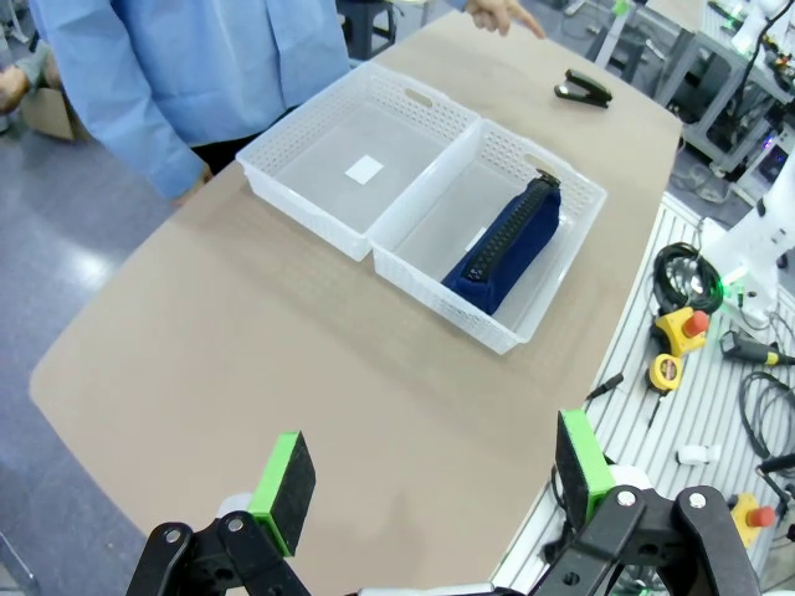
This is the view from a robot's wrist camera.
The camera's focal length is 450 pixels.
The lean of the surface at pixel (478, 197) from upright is 90°.
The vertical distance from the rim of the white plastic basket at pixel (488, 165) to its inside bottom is 7.3 cm.
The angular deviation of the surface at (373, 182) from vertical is 90°.
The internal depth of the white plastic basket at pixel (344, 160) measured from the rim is 7.2 cm.
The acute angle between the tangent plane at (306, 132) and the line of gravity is 9°.
